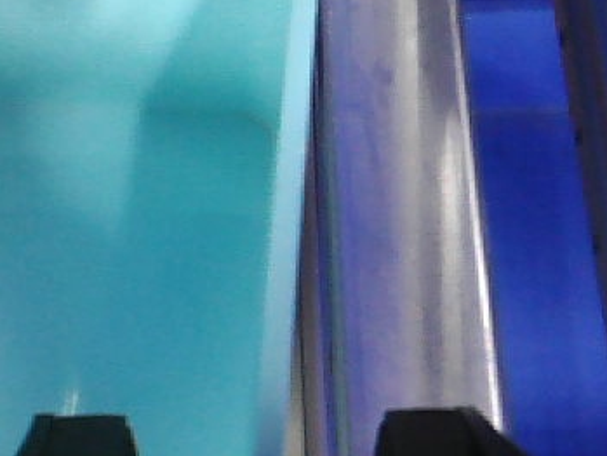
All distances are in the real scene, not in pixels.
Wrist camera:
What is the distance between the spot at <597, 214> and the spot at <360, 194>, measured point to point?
9.3 cm.
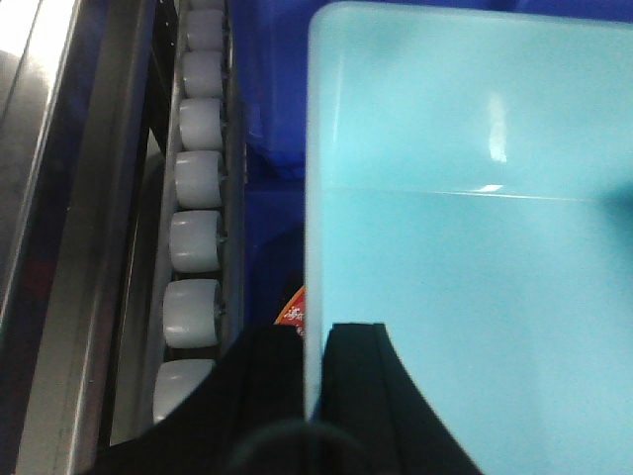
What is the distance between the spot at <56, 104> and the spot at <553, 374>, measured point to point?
28.0 cm.
